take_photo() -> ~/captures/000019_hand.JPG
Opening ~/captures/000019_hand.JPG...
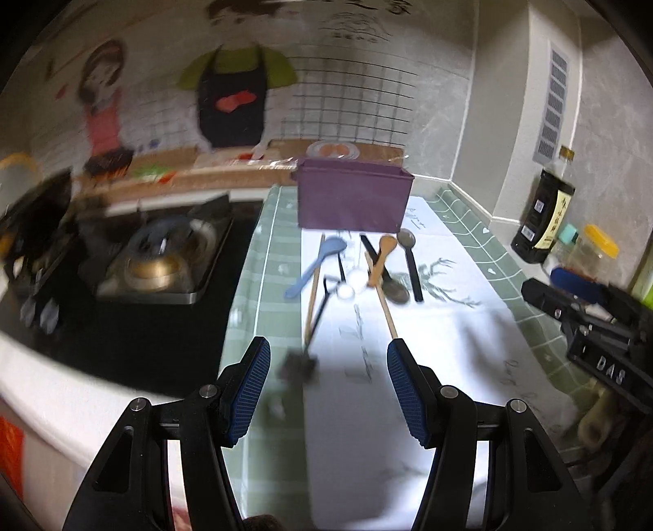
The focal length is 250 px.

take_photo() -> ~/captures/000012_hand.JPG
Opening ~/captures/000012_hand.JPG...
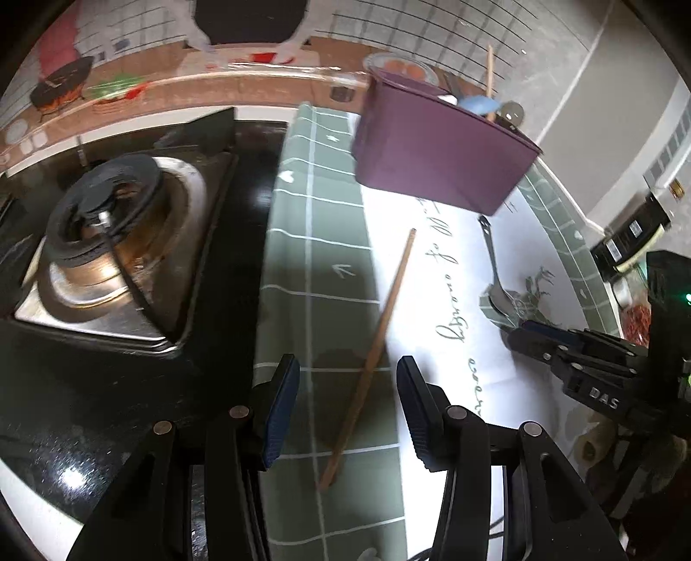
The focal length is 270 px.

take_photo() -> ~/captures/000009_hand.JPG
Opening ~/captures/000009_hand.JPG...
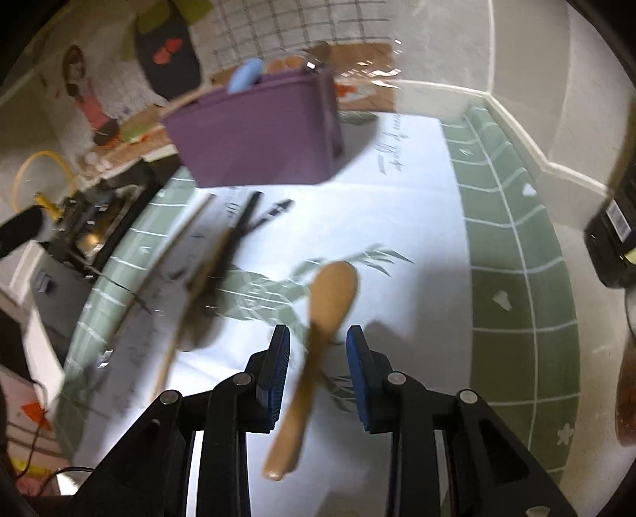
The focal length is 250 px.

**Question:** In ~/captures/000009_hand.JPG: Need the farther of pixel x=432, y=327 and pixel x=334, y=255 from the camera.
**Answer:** Pixel x=334, y=255 is the farther one.

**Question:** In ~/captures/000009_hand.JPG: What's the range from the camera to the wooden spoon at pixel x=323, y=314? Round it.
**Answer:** Roughly 16 centimetres.

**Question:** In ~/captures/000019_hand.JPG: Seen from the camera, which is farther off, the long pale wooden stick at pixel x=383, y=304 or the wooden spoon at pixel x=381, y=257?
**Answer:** Farther: the wooden spoon

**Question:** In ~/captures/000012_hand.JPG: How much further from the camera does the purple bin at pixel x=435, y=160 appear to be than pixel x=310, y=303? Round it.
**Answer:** That's about 5 centimetres.

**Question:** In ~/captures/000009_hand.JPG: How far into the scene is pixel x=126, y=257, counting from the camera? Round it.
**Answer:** I'd say 23 centimetres.

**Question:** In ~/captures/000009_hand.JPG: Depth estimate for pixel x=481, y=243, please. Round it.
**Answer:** Roughly 16 centimetres from the viewpoint.

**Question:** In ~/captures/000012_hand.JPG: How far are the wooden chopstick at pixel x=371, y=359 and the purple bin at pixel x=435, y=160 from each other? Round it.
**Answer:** roughly 19 centimetres

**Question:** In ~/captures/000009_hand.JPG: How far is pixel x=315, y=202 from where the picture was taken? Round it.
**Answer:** Approximately 22 centimetres.

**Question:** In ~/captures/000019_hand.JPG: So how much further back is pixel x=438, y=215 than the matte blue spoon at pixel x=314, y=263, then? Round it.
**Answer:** Roughly 17 centimetres.

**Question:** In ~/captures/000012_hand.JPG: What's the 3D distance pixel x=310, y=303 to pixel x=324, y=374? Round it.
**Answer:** The distance is about 4 centimetres.

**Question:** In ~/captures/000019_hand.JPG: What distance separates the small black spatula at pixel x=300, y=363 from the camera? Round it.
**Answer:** 23 centimetres from the camera.

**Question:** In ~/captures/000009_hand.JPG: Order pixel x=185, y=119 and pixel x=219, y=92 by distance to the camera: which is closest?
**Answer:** Closer: pixel x=185, y=119

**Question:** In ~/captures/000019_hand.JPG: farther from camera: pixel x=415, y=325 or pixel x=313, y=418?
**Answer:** pixel x=415, y=325

